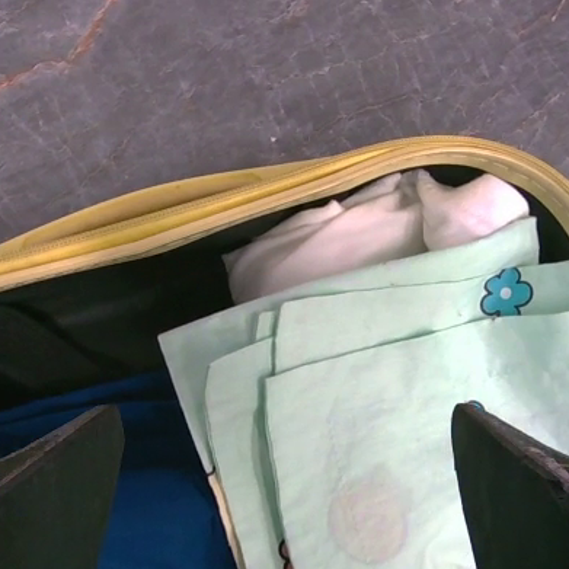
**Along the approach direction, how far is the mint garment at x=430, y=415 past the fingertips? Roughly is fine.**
57 millimeters

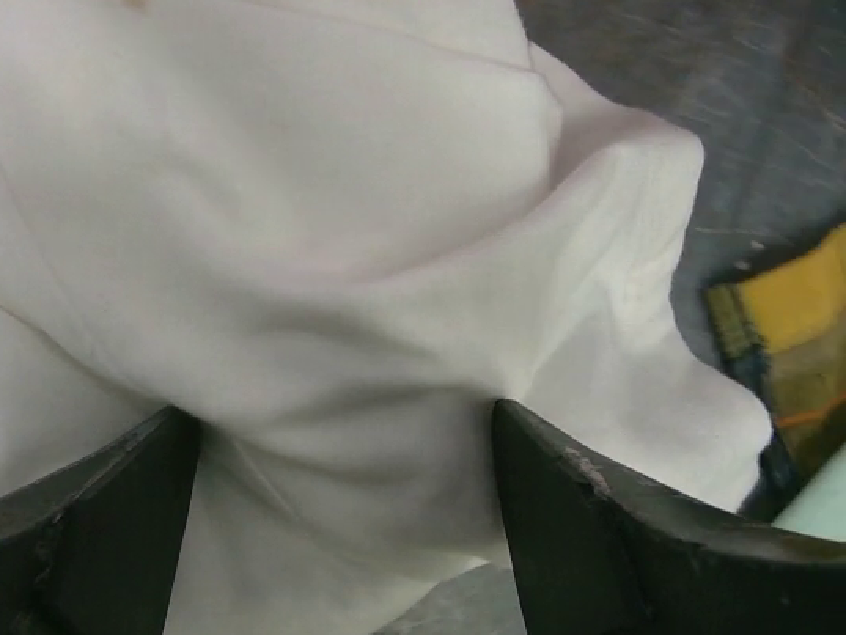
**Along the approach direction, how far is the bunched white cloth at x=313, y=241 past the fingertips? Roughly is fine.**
20 millimeters

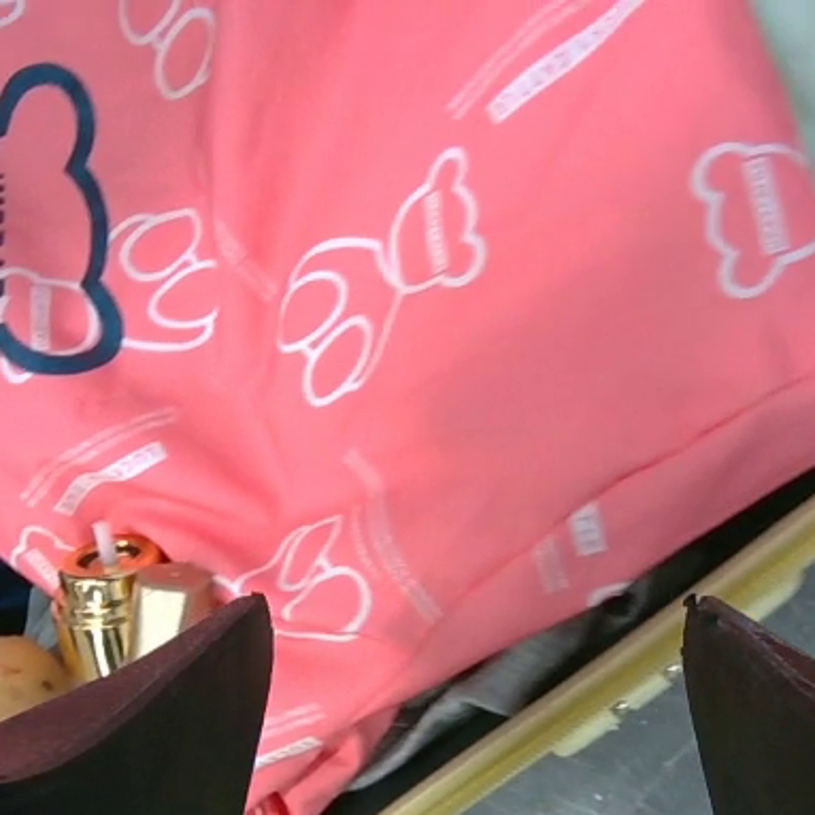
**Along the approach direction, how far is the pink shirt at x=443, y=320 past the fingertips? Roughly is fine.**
69 millimeters

